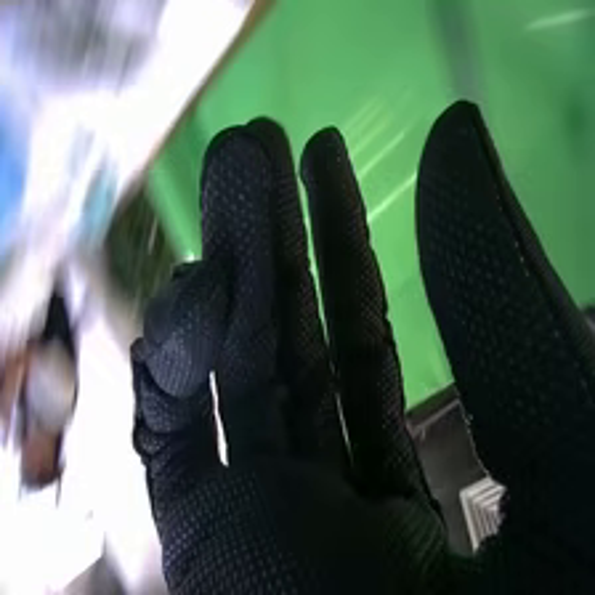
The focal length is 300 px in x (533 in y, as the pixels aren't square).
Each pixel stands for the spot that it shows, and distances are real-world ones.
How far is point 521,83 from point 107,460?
12.033 ft

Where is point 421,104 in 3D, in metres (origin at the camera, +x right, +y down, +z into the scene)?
(0.457, -0.406, 1.131)

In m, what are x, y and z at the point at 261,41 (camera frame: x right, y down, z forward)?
(-0.149, -0.552, 1.154)

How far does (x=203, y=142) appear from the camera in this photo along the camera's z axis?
1.255 meters

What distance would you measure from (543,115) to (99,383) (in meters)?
3.446

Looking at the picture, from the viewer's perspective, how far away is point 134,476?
3.064m

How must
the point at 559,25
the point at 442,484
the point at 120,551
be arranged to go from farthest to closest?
the point at 120,551 > the point at 442,484 > the point at 559,25

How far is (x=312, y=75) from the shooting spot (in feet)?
3.791

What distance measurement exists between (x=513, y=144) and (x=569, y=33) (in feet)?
0.815

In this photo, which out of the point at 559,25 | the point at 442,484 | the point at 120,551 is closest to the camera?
the point at 559,25

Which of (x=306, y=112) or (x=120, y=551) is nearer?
(x=306, y=112)

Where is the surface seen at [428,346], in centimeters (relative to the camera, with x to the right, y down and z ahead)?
(57.1, 12.8, 132.9)

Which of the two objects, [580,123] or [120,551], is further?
[120,551]

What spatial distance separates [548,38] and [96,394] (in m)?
3.554

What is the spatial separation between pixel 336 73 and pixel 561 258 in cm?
99.9

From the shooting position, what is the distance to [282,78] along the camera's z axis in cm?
117.3

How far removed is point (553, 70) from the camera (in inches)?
42.11

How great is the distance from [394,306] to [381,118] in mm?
451

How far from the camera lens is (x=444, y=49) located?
3.564ft

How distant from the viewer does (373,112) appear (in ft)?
3.791

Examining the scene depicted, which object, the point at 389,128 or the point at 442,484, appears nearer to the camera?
the point at 389,128

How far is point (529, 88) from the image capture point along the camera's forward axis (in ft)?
3.569

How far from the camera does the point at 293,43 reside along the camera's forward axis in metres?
1.143
